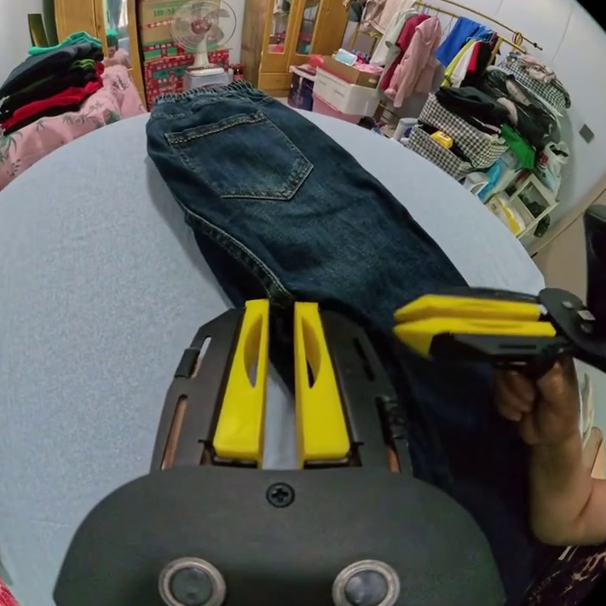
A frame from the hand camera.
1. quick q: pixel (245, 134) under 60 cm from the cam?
Yes.
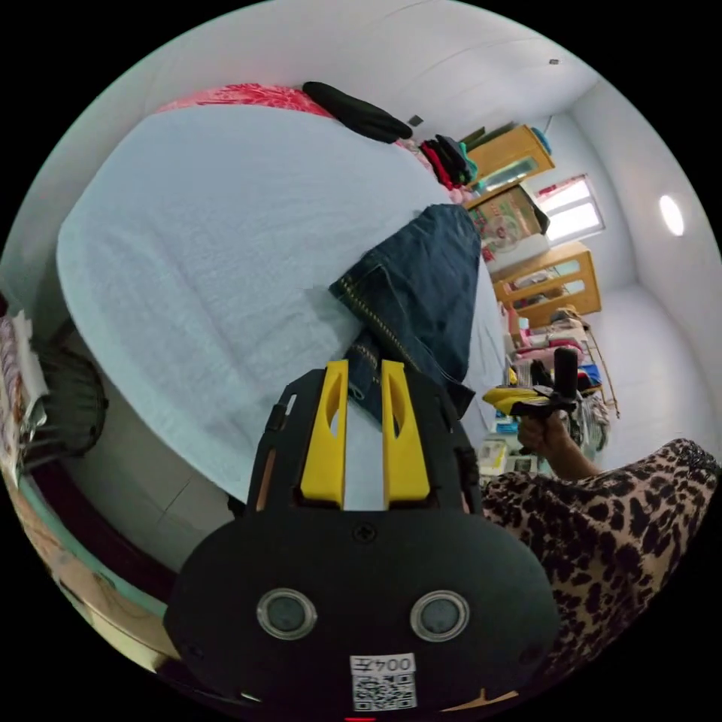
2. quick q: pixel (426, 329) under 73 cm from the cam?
Yes.
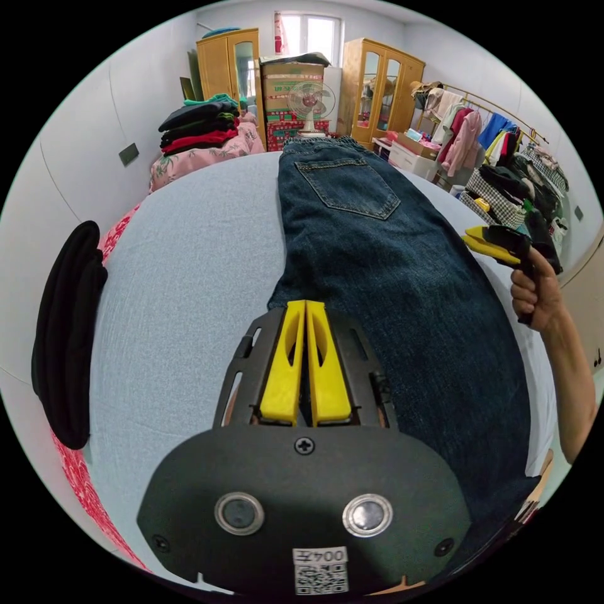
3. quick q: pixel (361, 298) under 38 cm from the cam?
Yes.
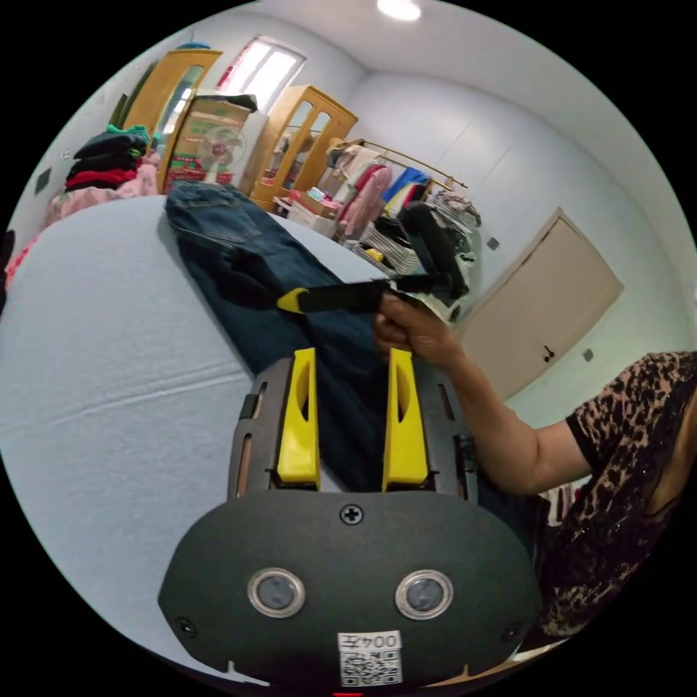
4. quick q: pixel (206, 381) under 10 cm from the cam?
No.
